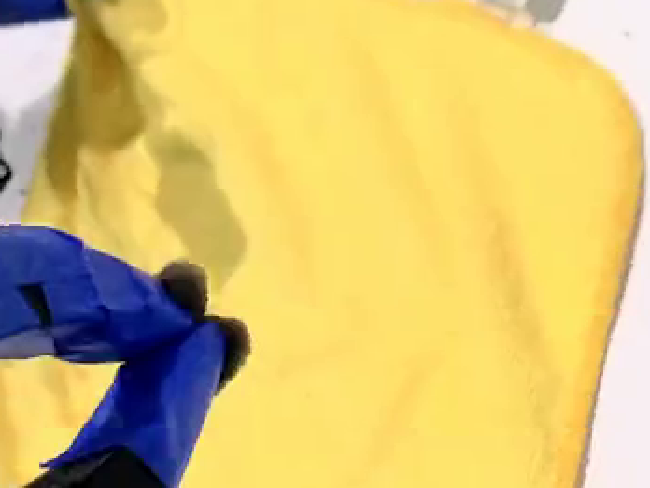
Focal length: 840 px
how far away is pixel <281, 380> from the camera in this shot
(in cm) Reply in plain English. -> Measured from the camera, pixel <281, 380> is 31.5 centimeters away.
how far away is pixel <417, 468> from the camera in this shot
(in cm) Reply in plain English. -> Measured from the camera, pixel <417, 468> is 27.6 centimeters away.
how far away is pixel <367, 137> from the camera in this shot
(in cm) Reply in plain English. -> Measured from the camera, pixel <367, 137> is 28.3 centimeters away.
